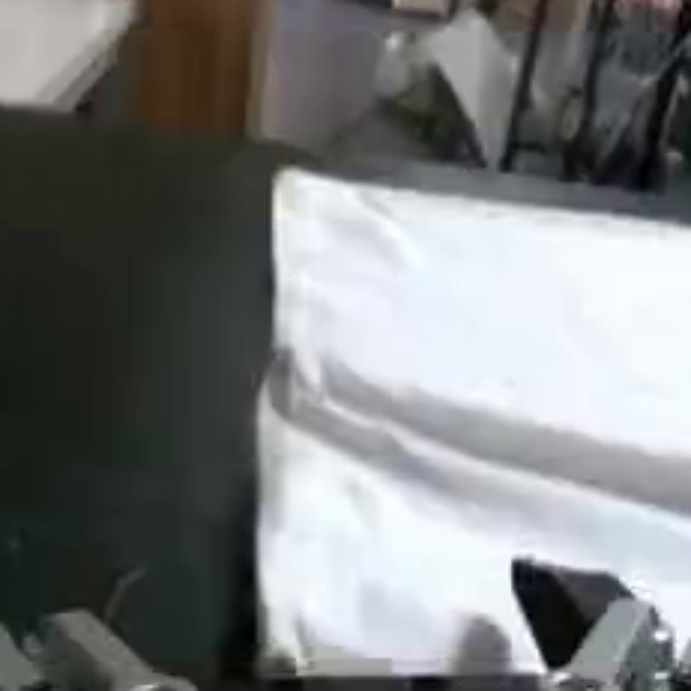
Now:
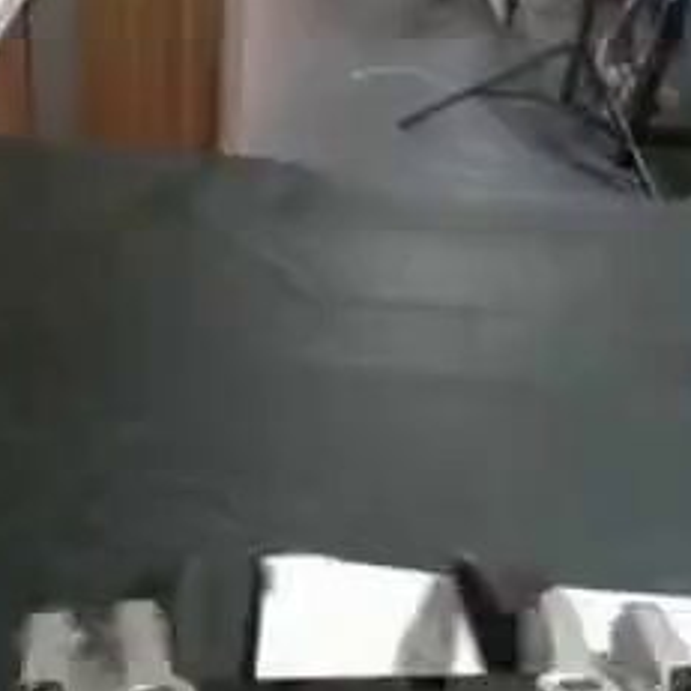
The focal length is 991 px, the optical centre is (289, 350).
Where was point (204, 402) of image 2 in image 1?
[226, 239]
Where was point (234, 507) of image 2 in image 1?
[242, 277]
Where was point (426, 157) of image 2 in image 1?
hidden
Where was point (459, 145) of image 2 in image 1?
hidden
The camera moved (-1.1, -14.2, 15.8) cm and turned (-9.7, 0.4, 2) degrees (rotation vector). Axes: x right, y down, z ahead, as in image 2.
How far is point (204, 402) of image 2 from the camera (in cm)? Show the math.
Match in image 1: (226, 239)
Lens distortion: small
With the camera's turn undone = (226, 239) rotated by (9.7, -0.4, -2) degrees = (210, 67)
Shift in y = 67 - 402 = -335 px
Pixels from centre = 67 - 350 = -283 px
Depth = (focal length · move down - pixels from centre · move ahead) / shift = (991 · (-14.2) - (-283) · 15.8) / (-335) = (-14072.2 - (-4471.4)) / (-335) = -9600.8 / (-335) = 28.7 cm
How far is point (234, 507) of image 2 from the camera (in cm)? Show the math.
Match in image 1: (242, 277)
Lens distortion: small
With the camera's turn undone = (242, 277) rotated by (9.7, -0.4, -2) degrees = (228, 106)
Shift in y = 106 - 507 = -401 px
Pixels from centre = 106 - 350 = -244 px
Depth = (focal length · move down - pixels from centre · move ahead) / shift = (991 · (-14.2) - (-244) · 15.8) / (-401) = (-14072.2 - (-3855.2)) / (-401) = -10217 / (-401) = 25.5 cm
